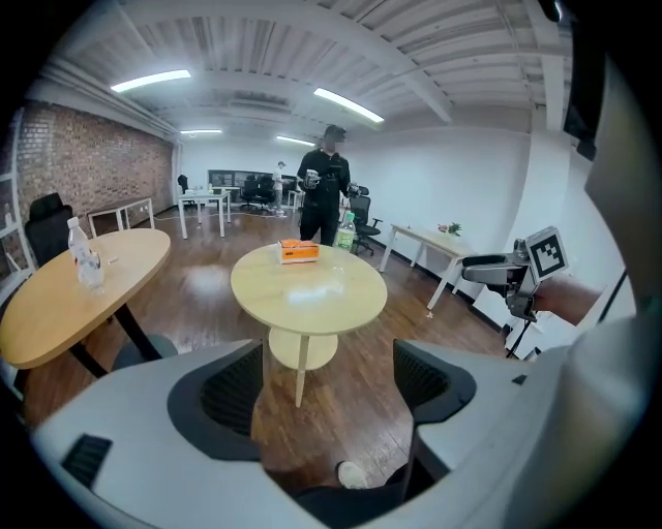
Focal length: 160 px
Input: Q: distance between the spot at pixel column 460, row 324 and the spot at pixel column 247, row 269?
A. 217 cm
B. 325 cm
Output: A.
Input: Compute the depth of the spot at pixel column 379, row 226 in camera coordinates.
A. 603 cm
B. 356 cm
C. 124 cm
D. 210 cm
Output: B.
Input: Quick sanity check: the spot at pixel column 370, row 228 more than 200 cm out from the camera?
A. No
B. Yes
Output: B.
